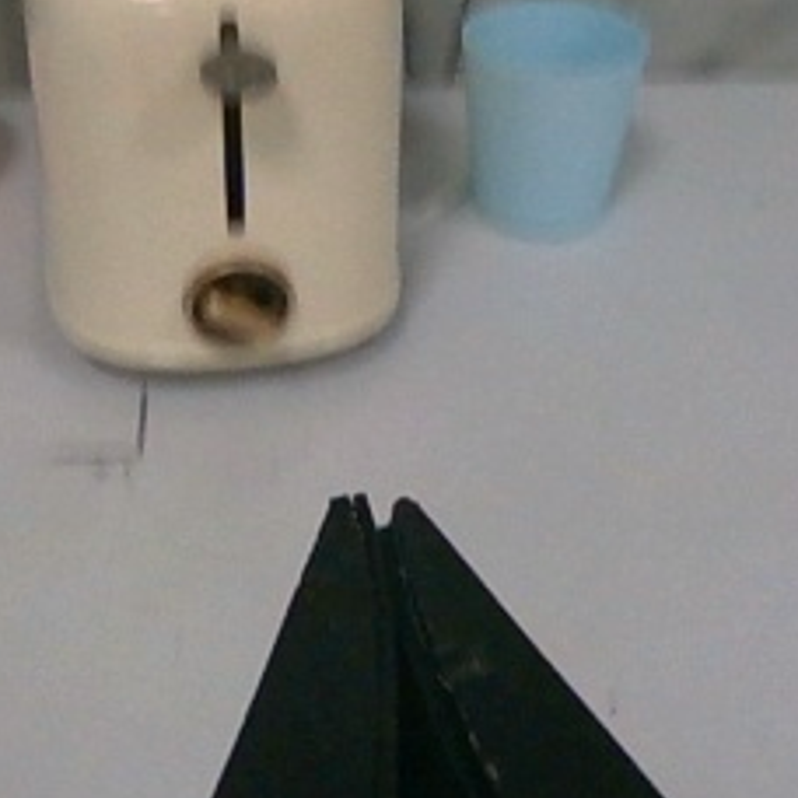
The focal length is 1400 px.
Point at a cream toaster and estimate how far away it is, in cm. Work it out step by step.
Pixel: (215, 47)
Edge pixels: (33, 82), (400, 82)
Span in pixels = 400 - 33 = 367 px
Physical span: about 12.4 cm
Distance from the camera = focal length * physical span / span in pixels = 1400 * 12.4 / 367 = 47.3 cm
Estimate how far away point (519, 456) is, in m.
0.47
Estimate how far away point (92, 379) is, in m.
0.52
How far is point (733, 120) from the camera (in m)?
0.67
